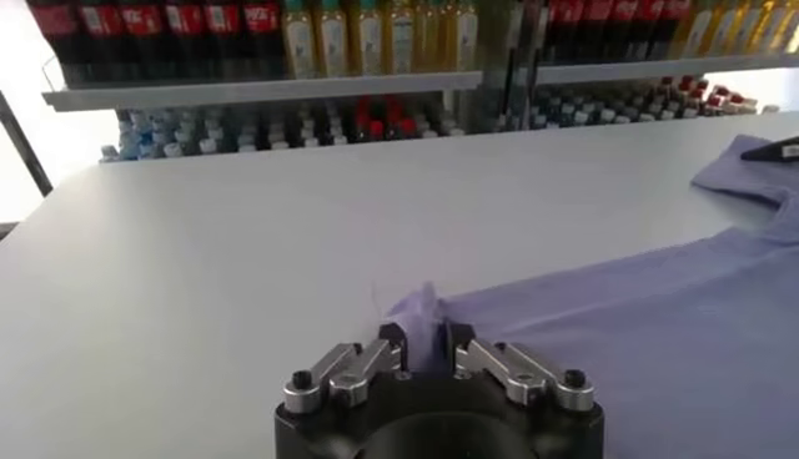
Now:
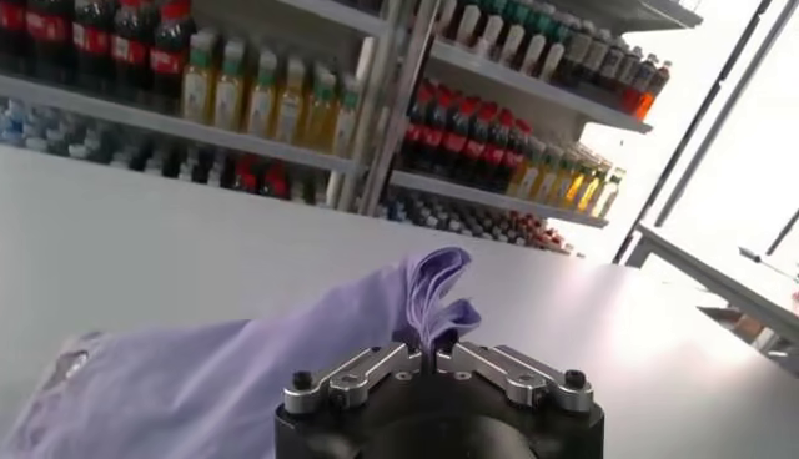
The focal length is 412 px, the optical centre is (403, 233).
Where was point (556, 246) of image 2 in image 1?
[737, 106]
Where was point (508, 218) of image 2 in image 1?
[661, 90]
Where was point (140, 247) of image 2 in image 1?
[397, 240]
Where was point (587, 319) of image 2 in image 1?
out of view
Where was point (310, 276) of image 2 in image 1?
[602, 224]
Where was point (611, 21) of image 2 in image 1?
out of view
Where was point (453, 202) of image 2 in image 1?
[594, 88]
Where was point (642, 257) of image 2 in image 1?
out of view
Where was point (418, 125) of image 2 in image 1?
[552, 1]
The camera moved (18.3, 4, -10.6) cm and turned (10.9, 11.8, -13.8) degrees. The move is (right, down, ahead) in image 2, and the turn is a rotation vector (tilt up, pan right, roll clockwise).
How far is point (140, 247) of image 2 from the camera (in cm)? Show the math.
Match in image 1: (397, 240)
Lens distortion: small
Corrected for the turn = (397, 240) rotated by (-10.9, -11.8, 13.8) degrees = (299, 308)
Disparity in x = 299 - 140 = 159 px
Pixels from centre = 299 - 403 = -104 px
Depth = (focal length × move right - pixels from centre × move ahead) / disparity = (412 × 18.3 - (-104) × (-10.6)) / 159 = (7539.6 - 1102.4) / 159 = 6437.2 / 159 = 40.5 cm
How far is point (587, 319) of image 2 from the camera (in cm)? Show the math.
Match in image 1: out of view, so can't triangulate
Depth ≈ 59.0 cm
